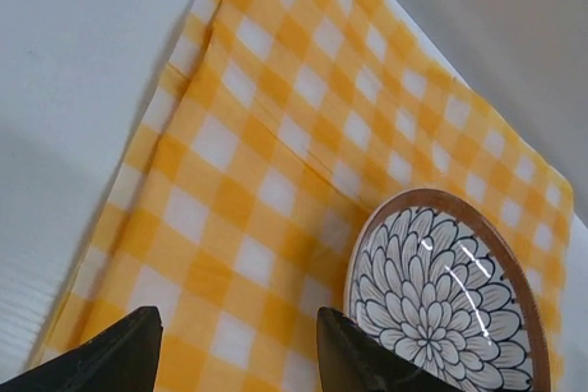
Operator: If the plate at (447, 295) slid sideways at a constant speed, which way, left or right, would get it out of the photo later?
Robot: left
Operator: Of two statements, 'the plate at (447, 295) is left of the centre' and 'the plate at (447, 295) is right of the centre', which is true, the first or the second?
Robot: the second
